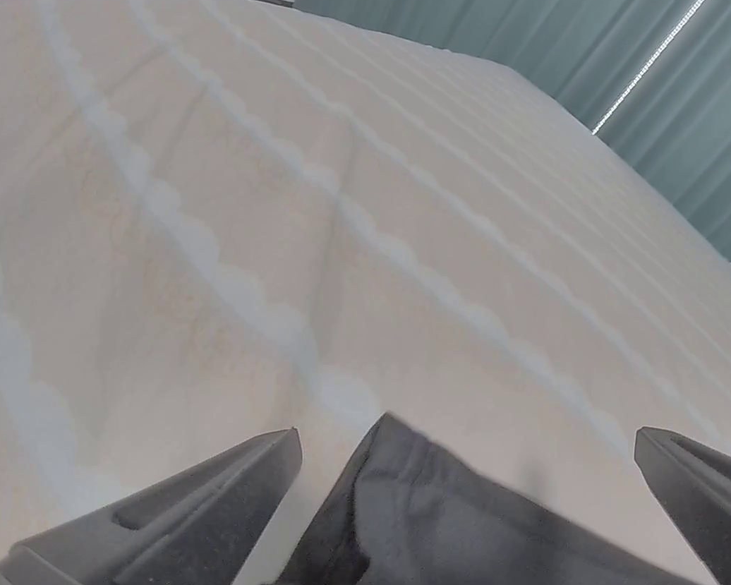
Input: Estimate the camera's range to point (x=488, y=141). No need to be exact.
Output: 35 centimetres.
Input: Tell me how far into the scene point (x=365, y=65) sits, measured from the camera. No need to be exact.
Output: 35 centimetres.
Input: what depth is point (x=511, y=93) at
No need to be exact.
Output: 62 centimetres.
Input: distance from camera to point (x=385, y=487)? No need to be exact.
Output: 10 centimetres.
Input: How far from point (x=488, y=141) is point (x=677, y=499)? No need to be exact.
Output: 36 centimetres.
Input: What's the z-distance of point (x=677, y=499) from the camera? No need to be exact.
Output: 6 centimetres.
